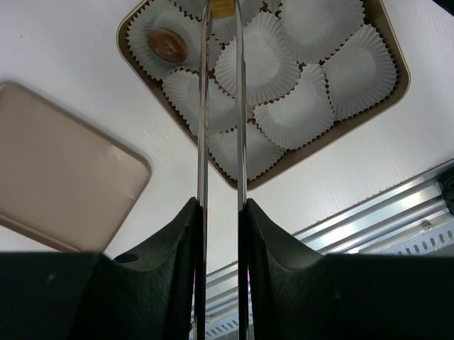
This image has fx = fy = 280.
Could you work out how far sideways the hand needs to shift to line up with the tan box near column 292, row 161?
Right by 0.068 m
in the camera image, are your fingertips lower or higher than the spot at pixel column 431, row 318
Higher
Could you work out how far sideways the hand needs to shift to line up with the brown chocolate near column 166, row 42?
Left by 0.050 m
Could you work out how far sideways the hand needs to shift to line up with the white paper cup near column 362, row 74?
Right by 0.135 m
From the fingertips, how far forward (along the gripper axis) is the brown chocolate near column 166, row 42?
0.166 m
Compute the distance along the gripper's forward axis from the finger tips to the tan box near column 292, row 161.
0.102 m
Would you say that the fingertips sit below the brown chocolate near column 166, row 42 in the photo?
Yes
